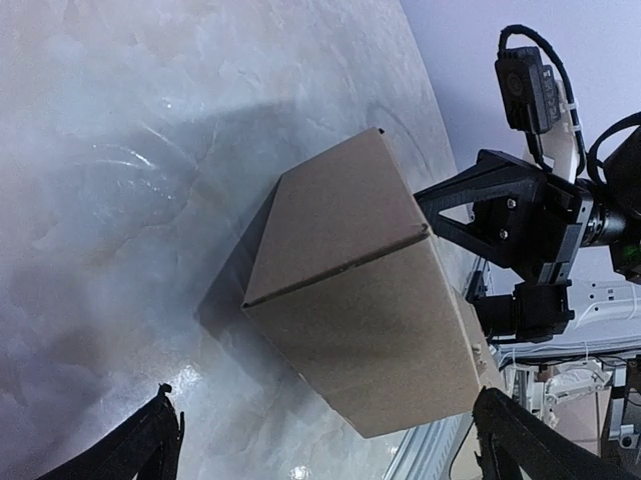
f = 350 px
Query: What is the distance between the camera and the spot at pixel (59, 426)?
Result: 85 mm.
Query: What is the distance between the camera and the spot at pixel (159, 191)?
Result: 134 mm.
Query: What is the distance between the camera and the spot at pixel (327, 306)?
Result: 105 mm.
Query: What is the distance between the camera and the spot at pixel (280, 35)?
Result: 214 mm.
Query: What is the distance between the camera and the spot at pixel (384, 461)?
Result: 249 mm.
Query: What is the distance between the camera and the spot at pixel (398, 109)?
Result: 372 mm.
